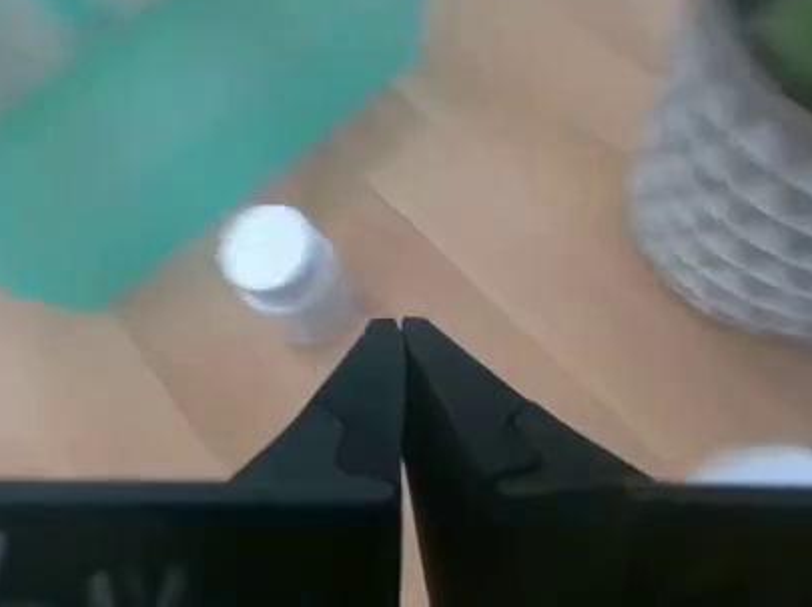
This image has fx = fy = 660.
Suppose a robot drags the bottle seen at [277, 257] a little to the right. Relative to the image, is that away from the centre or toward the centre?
toward the centre
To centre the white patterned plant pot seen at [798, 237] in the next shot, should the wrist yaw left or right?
right
